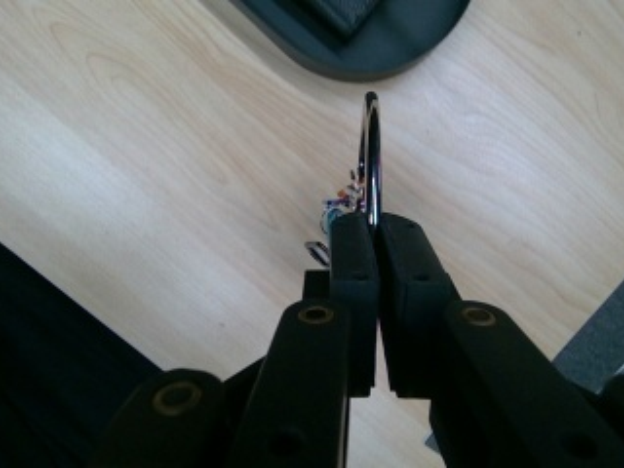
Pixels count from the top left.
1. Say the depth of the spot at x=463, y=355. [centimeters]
Approx. 6.3 centimeters
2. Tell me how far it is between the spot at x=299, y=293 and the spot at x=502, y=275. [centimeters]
Approx. 15.4 centimeters
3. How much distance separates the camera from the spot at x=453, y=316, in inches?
Approx. 2.8 inches
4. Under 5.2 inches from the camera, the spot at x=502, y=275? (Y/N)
N
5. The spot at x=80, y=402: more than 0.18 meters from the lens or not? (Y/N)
Y
